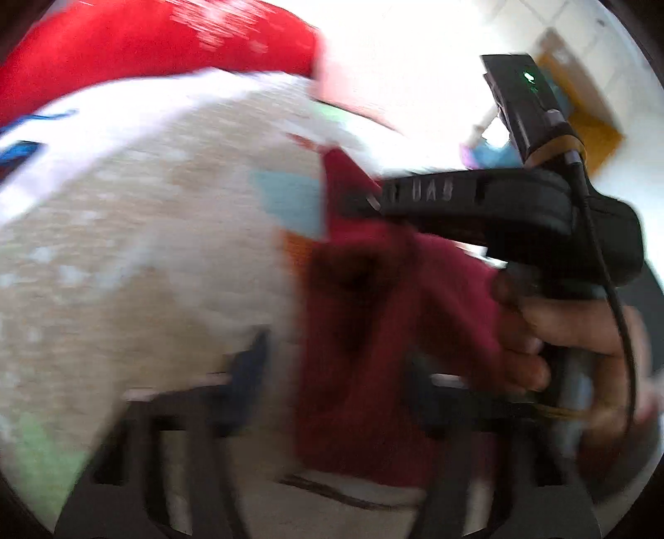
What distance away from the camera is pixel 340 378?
0.126 meters

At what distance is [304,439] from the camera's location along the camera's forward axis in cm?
10.4

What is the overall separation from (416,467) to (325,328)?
0.098 m

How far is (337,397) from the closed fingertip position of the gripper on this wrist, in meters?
0.031

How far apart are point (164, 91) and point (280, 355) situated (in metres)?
0.369

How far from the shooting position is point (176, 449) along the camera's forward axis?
3.01 inches

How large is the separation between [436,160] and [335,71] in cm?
33.8

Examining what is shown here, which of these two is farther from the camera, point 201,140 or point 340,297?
point 201,140

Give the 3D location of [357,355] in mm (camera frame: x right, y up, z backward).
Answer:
(16, -46, -136)

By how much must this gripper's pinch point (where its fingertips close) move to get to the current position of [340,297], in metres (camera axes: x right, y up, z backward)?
(0.008, 0.019, -0.024)

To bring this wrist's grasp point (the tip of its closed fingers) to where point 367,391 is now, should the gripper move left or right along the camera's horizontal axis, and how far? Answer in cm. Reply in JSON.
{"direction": "right", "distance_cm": 2.0}

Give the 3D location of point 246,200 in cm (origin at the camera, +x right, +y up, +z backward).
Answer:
(-6.2, 5.4, -18.1)

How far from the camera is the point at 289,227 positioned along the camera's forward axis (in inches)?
7.31

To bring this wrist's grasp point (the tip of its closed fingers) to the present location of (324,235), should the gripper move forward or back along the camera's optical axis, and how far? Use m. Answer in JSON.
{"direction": "forward", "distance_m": 0.068}

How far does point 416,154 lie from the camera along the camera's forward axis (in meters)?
0.502

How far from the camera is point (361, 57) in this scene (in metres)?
0.411

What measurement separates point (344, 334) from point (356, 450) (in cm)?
6.5

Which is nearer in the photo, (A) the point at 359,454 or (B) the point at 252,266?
(A) the point at 359,454

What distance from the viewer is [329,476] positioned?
0.320ft

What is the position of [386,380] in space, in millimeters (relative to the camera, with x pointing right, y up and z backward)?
(29, -55, -118)

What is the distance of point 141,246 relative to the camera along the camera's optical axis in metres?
0.117

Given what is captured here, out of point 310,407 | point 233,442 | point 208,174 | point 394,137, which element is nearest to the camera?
point 233,442

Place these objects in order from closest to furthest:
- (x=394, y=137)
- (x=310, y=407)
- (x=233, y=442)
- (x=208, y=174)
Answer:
(x=233, y=442) → (x=310, y=407) → (x=208, y=174) → (x=394, y=137)

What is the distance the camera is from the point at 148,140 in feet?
0.533

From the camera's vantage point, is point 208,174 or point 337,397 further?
point 208,174

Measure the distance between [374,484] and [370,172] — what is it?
0.336 meters

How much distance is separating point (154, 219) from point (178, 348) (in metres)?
0.084
